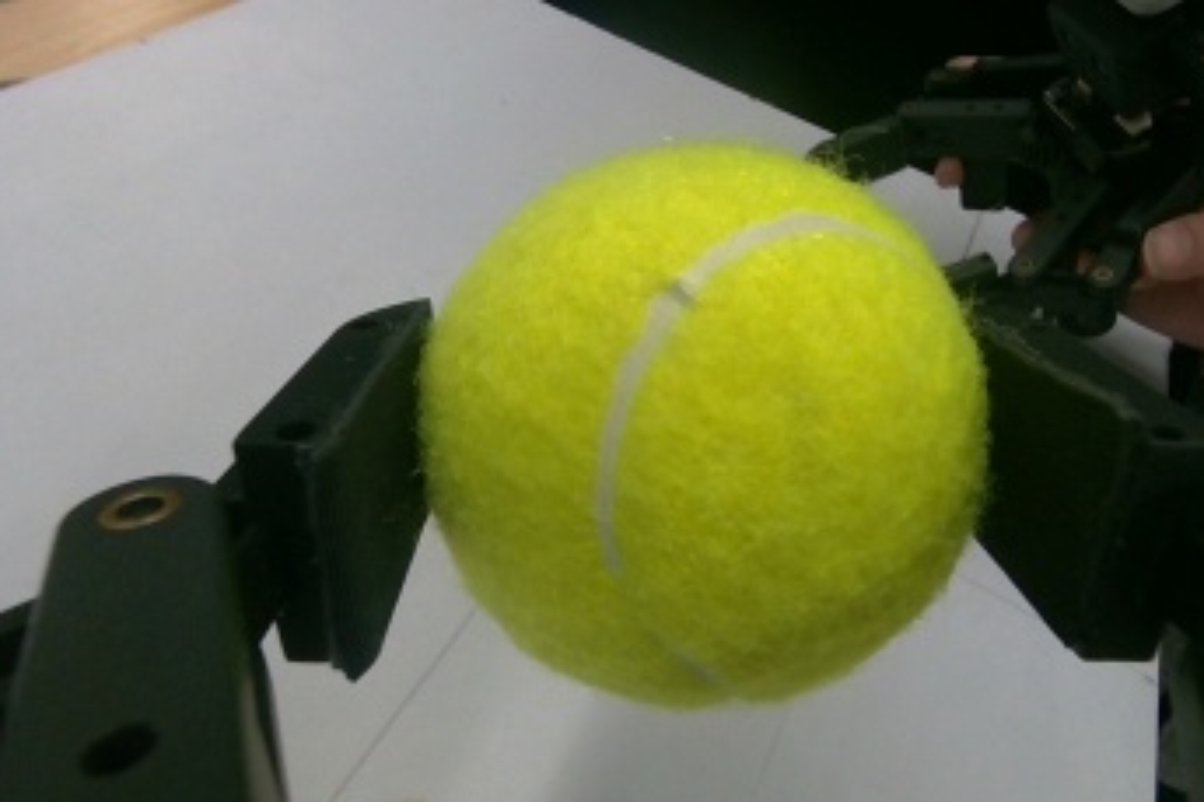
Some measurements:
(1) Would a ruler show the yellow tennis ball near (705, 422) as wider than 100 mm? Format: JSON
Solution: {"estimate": false}
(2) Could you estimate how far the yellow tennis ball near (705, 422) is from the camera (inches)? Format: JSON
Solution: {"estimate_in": 3.0}
